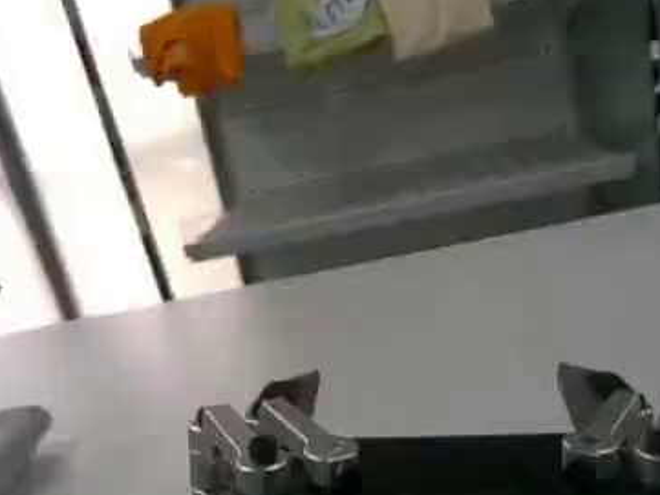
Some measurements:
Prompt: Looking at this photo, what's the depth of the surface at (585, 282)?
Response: approximately 0.458 m

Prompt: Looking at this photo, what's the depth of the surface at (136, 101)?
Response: approximately 1.809 m

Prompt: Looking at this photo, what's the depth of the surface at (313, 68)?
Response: approximately 1.131 m

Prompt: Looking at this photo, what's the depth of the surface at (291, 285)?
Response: approximately 0.647 m

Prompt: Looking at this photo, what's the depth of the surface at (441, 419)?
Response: approximately 0.336 m

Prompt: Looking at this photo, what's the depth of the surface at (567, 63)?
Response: approximately 1.398 m

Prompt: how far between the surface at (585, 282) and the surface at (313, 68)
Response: approximately 0.795 m

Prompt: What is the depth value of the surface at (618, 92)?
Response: approximately 1.152 m

